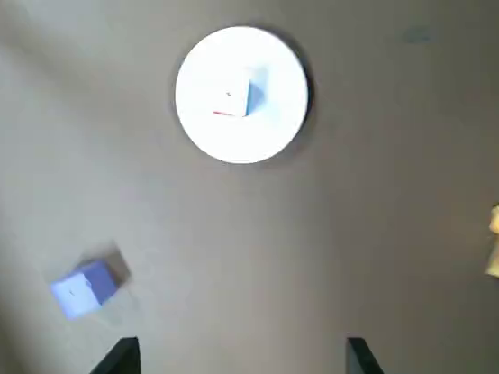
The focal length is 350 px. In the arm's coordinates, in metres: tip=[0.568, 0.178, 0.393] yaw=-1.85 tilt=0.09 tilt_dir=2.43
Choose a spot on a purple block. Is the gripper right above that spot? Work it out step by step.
Purple block: at (84, 289)
Going straight down, the gripper lands at: (269, 204)
Offset right in the picture ~ -0.276 m
Offset up in the picture ~ -0.119 m
Picture right, in the arm's axes = (cos(yaw), sin(yaw)) = (cos(-1.85), sin(-1.85)) = (-0.276, -0.961)
Picture up, in the arm's axes = (-sin(yaw), cos(yaw)) = (0.961, -0.276)
Move = offset right * picture right + offset up * picture up = -0.276 * (-0.276, -0.961) + (-0.119) * (0.961, -0.276) = (-0.038, 0.298) m
New position = tip + move = (0.568, 0.178) + (-0.038, 0.298) = (0.530, 0.476) m
Distance to move = sqrt((-0.038)**2 + 0.298**2) = 0.300 m
Lined up (within 0.02 m)? 0.300 >= 0.02, so no
